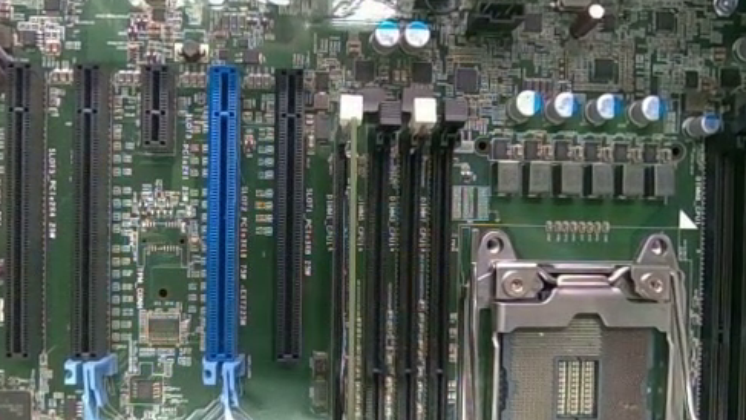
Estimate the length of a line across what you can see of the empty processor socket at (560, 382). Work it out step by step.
Real size ~ 7.7 cm
Endpoints: (461, 379), (690, 388)
Apparent size = sqrt((690 - 461)**2 + (388 - 379)**2) = 229 px
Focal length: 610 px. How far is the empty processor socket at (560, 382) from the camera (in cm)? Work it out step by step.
Distance from the camera = focal length * real size / apparent size = 610 * 7.7 / 229 = 20.5 cm
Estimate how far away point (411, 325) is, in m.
0.20
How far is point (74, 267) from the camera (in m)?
0.19
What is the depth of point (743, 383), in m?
0.20
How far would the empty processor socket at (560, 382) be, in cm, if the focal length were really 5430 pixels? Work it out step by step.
Distance from the camera = focal length * real size / apparent size = 5430 * 7.7 / 229 = 182.6 cm
